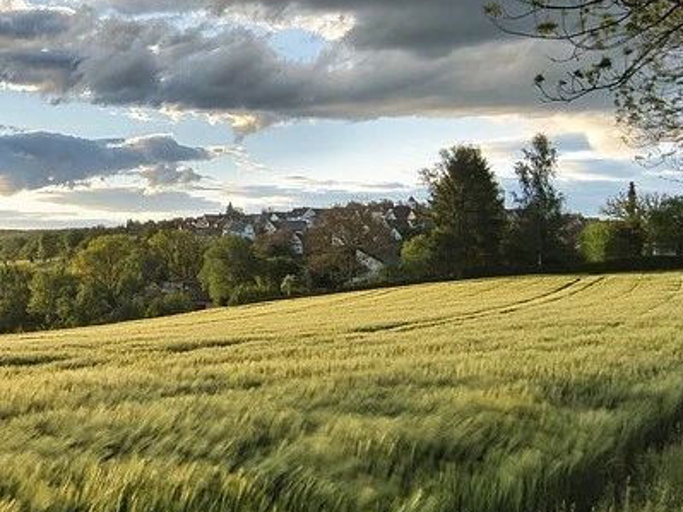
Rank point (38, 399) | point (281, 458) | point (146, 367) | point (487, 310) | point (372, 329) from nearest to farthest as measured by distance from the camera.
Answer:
point (281, 458) < point (38, 399) < point (146, 367) < point (372, 329) < point (487, 310)

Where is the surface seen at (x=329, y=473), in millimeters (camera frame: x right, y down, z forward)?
(-153, 1432, 6334)

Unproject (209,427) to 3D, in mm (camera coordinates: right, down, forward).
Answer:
(-1116, 1390, 7446)

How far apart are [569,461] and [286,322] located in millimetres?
28440

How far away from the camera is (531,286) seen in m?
68.9

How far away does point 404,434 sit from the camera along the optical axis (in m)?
7.89

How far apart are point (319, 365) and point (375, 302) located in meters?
44.0

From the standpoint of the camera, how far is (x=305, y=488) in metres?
5.84

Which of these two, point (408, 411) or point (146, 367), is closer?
point (408, 411)

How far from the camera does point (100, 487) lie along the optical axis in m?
5.02

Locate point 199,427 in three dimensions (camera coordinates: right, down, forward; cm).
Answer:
(-121, 141, 753)

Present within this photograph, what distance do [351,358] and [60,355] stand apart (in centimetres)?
629

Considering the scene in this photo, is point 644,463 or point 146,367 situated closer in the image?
point 644,463

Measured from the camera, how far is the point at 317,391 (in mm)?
10731

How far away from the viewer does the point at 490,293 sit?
6170cm

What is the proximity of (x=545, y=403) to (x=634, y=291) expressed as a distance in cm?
4255

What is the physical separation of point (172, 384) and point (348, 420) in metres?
3.73

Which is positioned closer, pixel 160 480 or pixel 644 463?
pixel 160 480

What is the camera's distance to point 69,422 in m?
7.57

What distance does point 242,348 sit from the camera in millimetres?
20353

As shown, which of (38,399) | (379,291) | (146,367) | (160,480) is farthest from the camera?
(379,291)

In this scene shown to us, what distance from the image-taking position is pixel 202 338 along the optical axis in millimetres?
24982

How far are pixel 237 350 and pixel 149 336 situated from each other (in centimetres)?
833
